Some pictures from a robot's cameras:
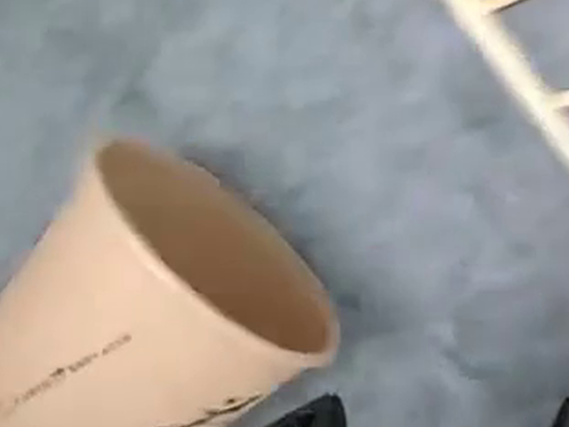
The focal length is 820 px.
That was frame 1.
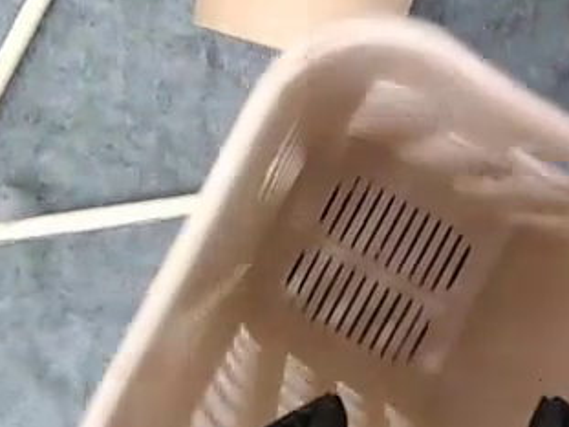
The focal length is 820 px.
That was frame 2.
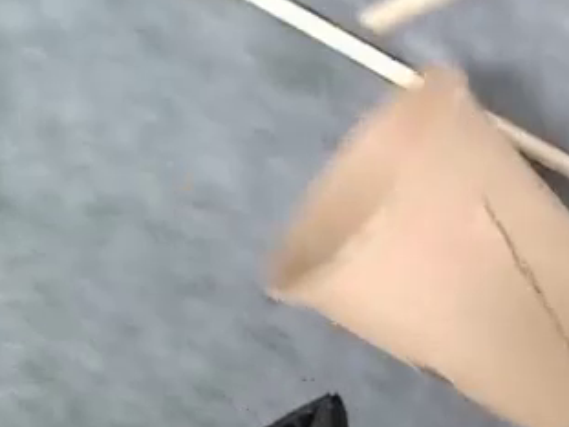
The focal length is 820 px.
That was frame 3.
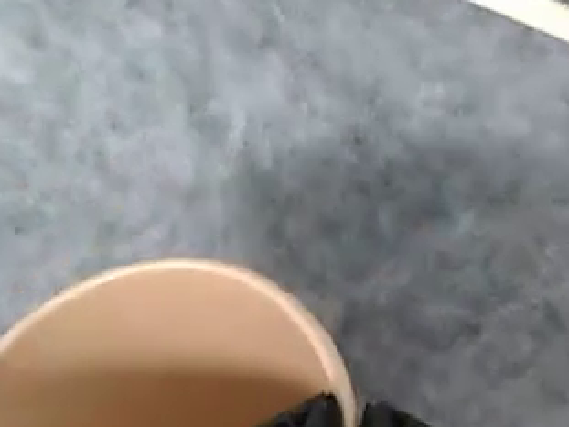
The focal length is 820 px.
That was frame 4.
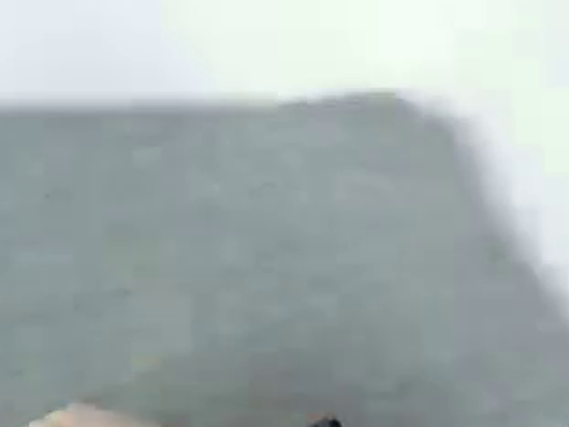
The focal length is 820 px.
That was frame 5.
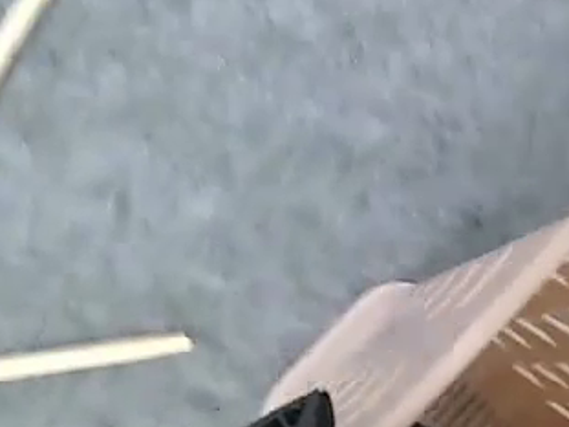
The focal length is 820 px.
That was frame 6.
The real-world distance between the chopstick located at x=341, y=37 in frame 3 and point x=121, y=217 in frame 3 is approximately 0.08 meters.
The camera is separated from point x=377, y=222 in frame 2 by 0.25 meters.
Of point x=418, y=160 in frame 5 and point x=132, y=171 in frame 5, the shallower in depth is point x=132, y=171 in frame 5.
